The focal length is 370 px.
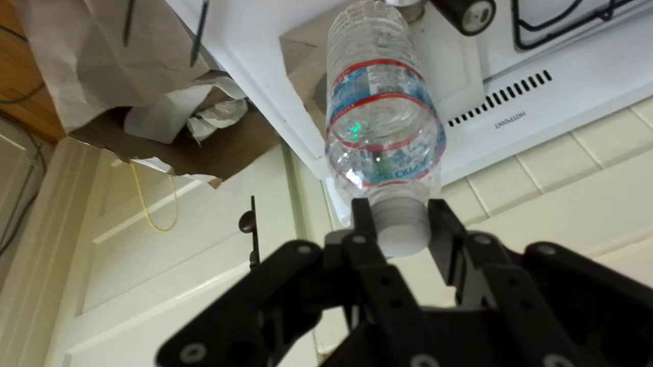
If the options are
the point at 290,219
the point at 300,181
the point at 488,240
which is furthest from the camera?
the point at 300,181

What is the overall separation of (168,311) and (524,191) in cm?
85.1

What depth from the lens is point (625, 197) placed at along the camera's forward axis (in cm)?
48.2

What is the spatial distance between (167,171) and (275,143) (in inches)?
9.11

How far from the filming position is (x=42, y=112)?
1.534 metres

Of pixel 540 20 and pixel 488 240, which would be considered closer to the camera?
pixel 488 240

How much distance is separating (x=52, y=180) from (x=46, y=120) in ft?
0.968

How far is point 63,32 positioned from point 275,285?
66.8cm

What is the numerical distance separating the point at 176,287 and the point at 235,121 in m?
0.493

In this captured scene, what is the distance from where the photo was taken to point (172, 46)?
55.5cm

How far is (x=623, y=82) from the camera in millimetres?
519

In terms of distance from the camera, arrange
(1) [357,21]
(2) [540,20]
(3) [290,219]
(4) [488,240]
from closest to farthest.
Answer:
(4) [488,240] → (1) [357,21] → (2) [540,20] → (3) [290,219]

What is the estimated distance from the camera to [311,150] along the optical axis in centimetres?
56.8

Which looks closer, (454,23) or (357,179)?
(357,179)

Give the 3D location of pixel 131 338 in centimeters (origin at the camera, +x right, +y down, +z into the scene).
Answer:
(-50.6, 39.4, 95.9)

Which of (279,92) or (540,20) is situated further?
(540,20)

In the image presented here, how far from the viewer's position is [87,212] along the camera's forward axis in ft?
4.720

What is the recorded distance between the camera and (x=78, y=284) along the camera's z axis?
1213mm

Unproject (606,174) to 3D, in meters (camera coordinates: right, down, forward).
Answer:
(0.374, -0.014, 0.505)

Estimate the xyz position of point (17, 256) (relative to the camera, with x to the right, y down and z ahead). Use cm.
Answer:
(-104.8, 23.9, 125.7)

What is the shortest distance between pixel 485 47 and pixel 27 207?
5.337 feet

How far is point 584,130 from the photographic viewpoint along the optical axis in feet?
1.843

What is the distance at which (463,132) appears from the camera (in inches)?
22.69
